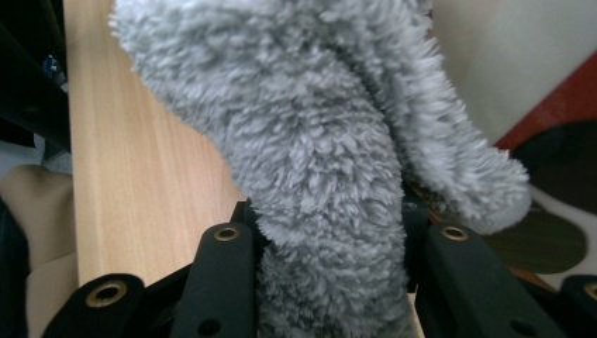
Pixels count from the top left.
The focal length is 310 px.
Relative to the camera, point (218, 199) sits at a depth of 19.1 cm.
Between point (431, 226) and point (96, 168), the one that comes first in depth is point (431, 226).
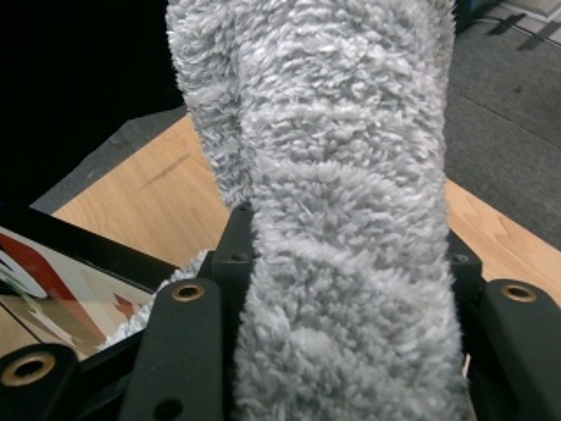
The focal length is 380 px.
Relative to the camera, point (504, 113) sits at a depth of 123.2 cm.
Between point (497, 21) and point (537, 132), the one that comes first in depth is point (537, 132).
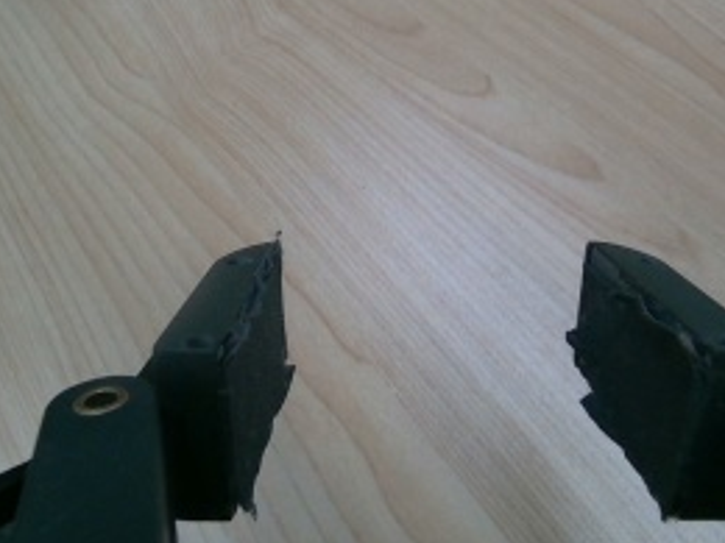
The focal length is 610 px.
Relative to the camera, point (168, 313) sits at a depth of 20.2 cm.
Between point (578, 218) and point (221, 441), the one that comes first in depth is point (221, 441).
